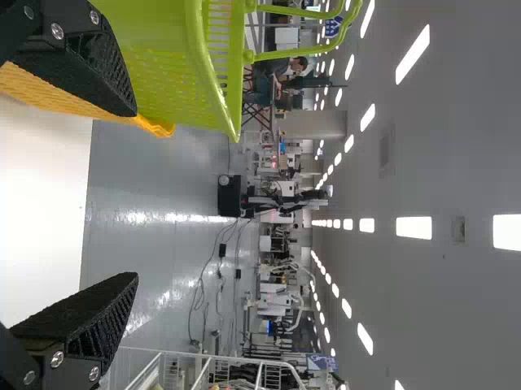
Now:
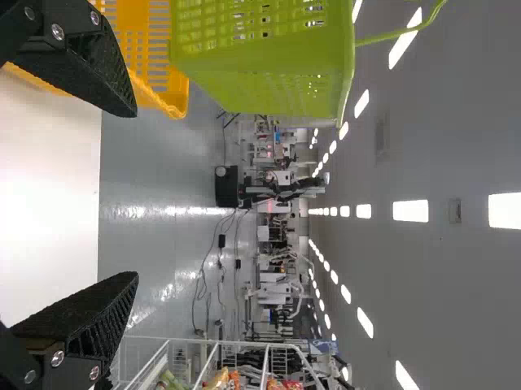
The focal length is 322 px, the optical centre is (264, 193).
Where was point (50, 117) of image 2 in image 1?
[33, 132]
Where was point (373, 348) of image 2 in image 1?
[372, 365]
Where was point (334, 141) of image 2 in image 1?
[339, 154]
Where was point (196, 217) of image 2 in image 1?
[197, 225]
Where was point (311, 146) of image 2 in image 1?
[316, 157]
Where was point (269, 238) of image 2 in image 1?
[270, 248]
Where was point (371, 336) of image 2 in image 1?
[371, 352]
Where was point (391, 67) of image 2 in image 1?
[398, 82]
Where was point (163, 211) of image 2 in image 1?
[163, 219]
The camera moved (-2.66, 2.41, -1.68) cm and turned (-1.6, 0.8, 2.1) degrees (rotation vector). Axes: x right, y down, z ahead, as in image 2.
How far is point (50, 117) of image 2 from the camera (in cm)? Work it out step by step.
Match in image 1: (33, 132)
Lens distortion: small
Corrected for the turn = (33, 132) rotated by (1.6, -0.8, -2.1) degrees = (23, 131)
Parallax in x = 23 − 50 = -27 px
Pixels from centre = 23 − 264 = -241 px
Depth = (focal length × move right − pixels from centre × move ahead) ÷ parallax = (322 × (-2.66) − (-241) × (-1.68)) ÷ (-27) = (-856.52 − 404.88) ÷ (-27) = -1261.4 ÷ (-27) = 46.7 cm
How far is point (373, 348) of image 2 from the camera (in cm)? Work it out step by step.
Match in image 1: (372, 365)
Lens distortion: small
Corrected for the turn = (372, 365) rotated by (1.6, -0.8, -2.1) degrees = (371, 349)
Parallax in x = 371 − 373 = -2 px, too small to triangulate
Depth by eye ≈ 597.5 cm
